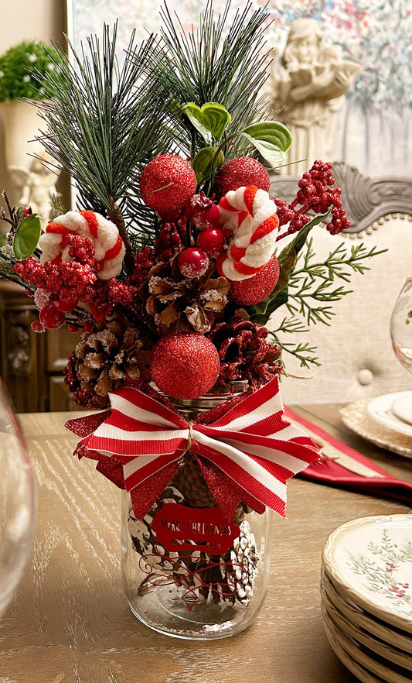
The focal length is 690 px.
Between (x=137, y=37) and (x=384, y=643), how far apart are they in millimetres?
2154

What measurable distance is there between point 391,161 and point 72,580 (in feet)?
6.62

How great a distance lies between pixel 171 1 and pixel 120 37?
237 millimetres

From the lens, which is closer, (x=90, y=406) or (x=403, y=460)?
(x=90, y=406)

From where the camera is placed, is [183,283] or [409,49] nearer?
[183,283]

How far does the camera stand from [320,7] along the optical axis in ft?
6.98

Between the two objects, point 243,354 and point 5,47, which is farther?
point 5,47

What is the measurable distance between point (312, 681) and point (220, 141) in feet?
1.04

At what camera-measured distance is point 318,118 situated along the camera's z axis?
180 centimetres

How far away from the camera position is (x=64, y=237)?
37cm

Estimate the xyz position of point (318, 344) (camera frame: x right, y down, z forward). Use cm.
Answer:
(21, 1, 128)

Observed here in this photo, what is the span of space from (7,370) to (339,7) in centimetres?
149

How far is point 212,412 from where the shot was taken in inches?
16.3

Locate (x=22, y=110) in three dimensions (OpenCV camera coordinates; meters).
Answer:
(-0.52, -0.65, 1.95)

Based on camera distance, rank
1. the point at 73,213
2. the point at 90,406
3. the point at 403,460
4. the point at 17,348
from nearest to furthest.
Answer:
the point at 73,213, the point at 90,406, the point at 403,460, the point at 17,348

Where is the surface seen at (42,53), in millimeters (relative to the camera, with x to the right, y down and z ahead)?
(-443, -776, 1869)

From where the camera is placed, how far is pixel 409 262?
1371 mm

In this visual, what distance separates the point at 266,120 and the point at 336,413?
20.9 inches

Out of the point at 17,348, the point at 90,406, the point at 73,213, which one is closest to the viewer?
the point at 73,213

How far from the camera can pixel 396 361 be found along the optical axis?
133 centimetres

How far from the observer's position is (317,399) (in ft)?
4.18

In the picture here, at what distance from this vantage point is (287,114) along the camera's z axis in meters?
1.76

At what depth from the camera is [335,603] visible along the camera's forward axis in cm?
37
